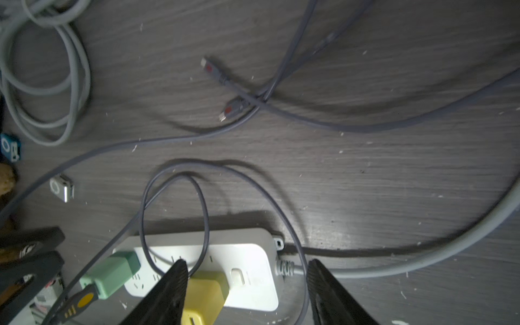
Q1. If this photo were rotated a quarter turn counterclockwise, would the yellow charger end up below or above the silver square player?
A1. above

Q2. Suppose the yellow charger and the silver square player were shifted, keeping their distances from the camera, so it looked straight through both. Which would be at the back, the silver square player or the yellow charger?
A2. the silver square player

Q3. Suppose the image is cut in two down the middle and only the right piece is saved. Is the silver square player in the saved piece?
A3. no

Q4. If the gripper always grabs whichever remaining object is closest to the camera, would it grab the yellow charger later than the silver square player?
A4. no

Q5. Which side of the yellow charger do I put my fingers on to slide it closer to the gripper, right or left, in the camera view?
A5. left

